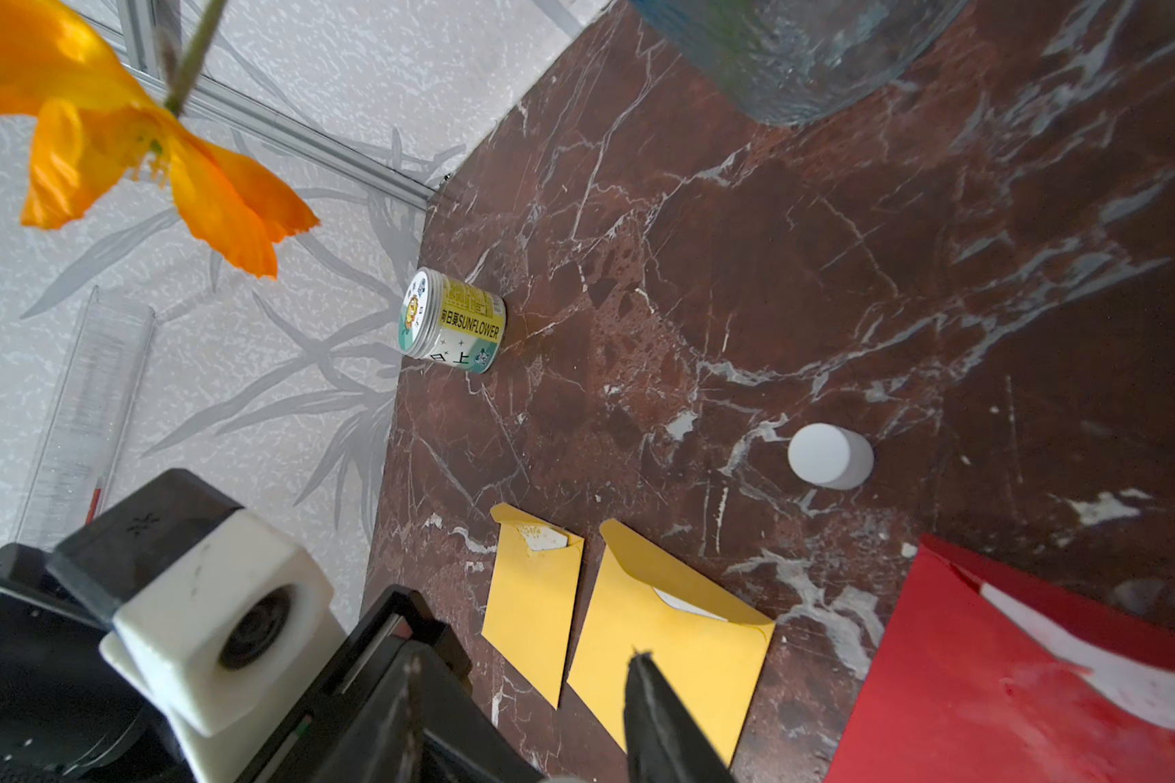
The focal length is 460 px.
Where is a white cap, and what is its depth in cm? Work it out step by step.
Location: (830, 456)
Opposite edges: (822, 487), (838, 427)
Apparent span = sqrt((838 - 822)^2 + (487 - 427)^2) = 62 px
Actual span: about 2.4 cm
Distance from the camera = focal length * actual span / apparent span = 460 * 2.4 / 62 = 17.8 cm
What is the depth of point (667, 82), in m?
0.33
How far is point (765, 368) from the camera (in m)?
0.24
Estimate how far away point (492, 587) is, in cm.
40.5
